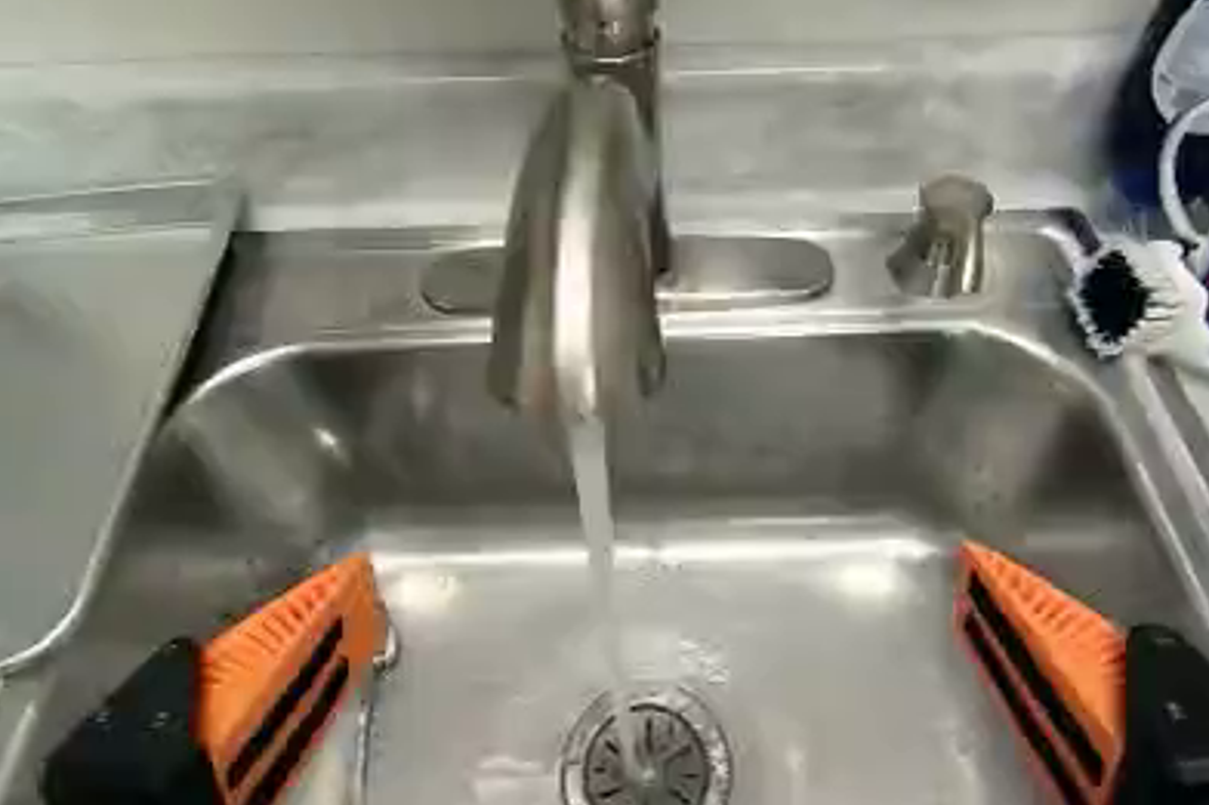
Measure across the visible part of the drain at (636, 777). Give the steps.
Physical size ≈ 11.4 cm
Opposite edges: (562, 777), (729, 777)
Apparent size = 729 - 562 = 167 px
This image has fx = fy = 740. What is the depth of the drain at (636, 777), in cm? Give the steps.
Distance from the camera = focal length * physical size / apparent size = 740 * 11.4 / 167 = 50.5 cm
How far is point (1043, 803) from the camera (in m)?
0.458
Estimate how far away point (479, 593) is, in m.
0.559
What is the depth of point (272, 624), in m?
0.143
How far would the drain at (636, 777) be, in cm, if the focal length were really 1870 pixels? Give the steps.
Distance from the camera = focal length * physical size / apparent size = 1870 * 11.4 / 167 = 127.7 cm
